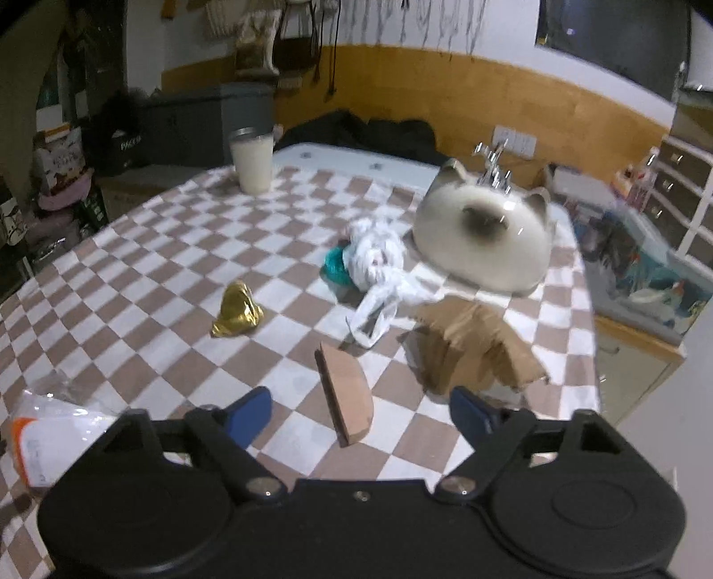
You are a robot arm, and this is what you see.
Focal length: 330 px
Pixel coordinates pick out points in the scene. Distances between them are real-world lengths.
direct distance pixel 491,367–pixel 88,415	31.1 cm.
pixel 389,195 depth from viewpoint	51.5 cm.
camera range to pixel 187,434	7.6 cm.
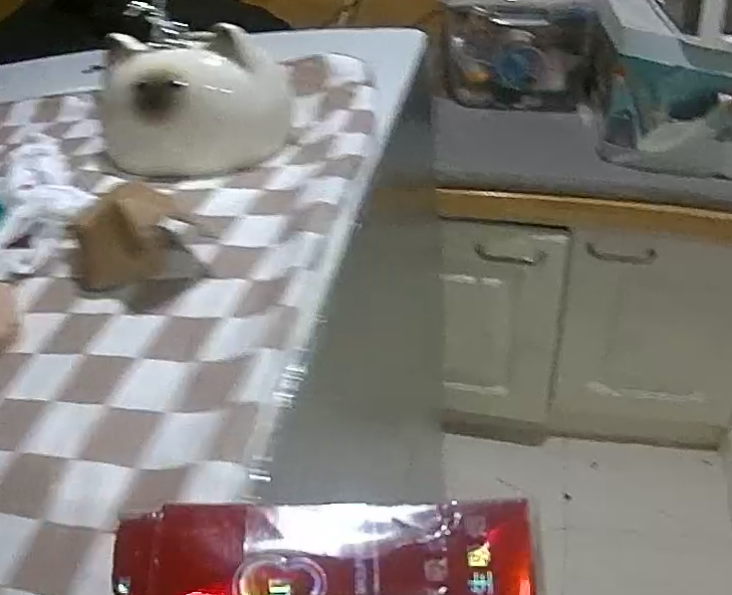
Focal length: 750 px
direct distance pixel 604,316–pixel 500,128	34.0 cm.
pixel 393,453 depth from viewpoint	70.9 cm.
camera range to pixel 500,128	115.6 cm.
